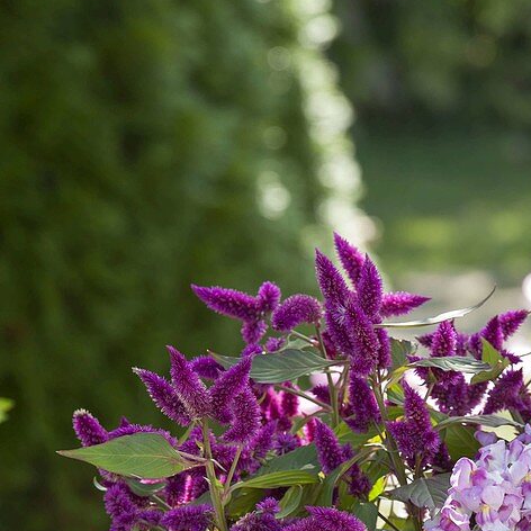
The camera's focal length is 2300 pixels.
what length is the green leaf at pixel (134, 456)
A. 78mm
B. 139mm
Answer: A.
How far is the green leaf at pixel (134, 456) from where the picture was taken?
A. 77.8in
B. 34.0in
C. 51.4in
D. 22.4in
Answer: C.
